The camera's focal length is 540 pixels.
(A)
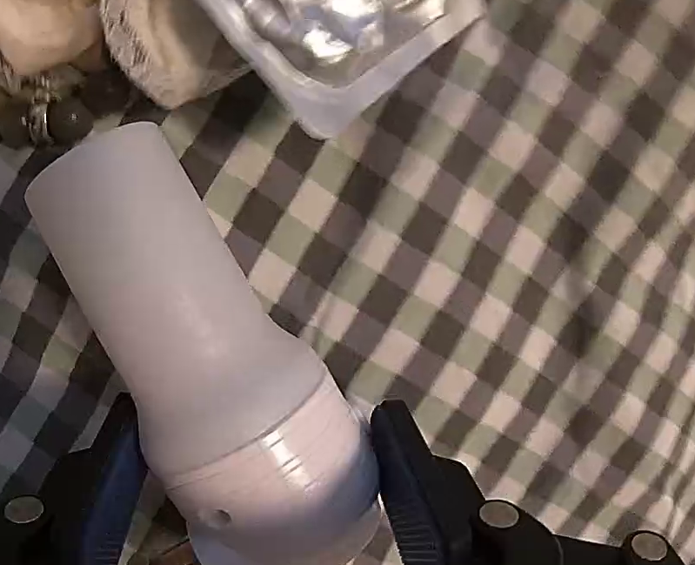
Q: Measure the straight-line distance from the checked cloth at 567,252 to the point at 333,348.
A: 6.7 centimetres.
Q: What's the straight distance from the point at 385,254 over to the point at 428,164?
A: 2.4 centimetres.
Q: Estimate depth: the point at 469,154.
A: 12.8 centimetres.
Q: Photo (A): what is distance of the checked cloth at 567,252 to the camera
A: 13.5 centimetres.
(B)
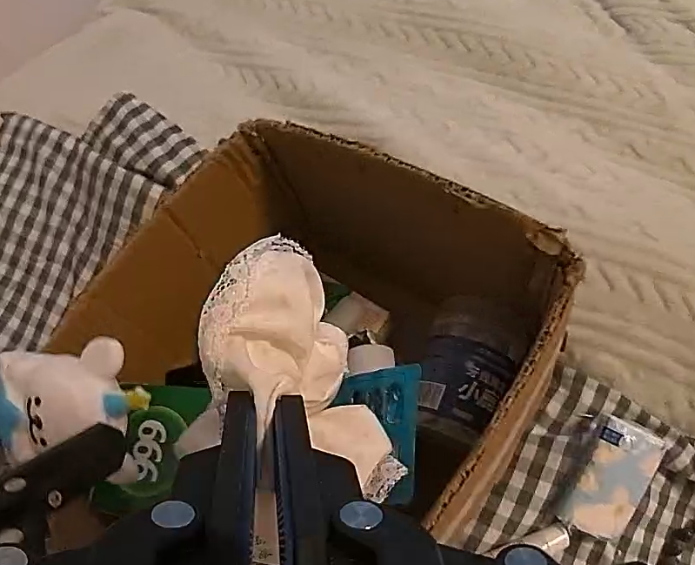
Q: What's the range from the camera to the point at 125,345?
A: 31.5 centimetres.
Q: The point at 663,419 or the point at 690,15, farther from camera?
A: The point at 690,15.
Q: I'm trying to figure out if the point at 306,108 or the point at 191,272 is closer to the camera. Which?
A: The point at 191,272.
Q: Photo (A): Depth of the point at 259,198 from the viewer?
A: 12.7 centimetres.
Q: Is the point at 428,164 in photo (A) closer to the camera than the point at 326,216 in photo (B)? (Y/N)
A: Y.
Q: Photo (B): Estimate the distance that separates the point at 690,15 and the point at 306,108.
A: 44.2 centimetres.
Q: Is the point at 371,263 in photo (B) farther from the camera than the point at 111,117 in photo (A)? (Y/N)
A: Y.
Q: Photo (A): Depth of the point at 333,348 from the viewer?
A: 13.3 centimetres.
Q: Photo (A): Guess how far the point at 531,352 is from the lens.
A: 14.0 centimetres.
